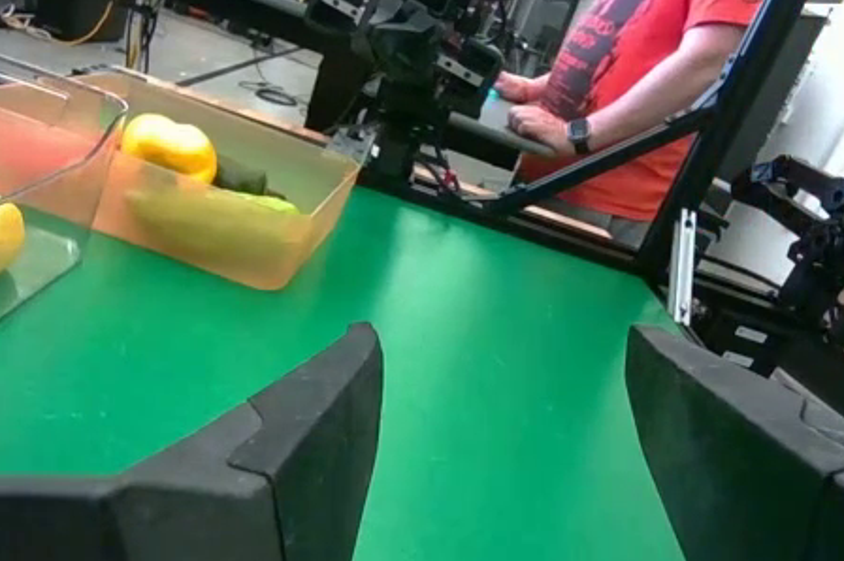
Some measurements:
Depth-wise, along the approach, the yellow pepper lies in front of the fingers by 0.372 m.
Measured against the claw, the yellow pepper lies left.
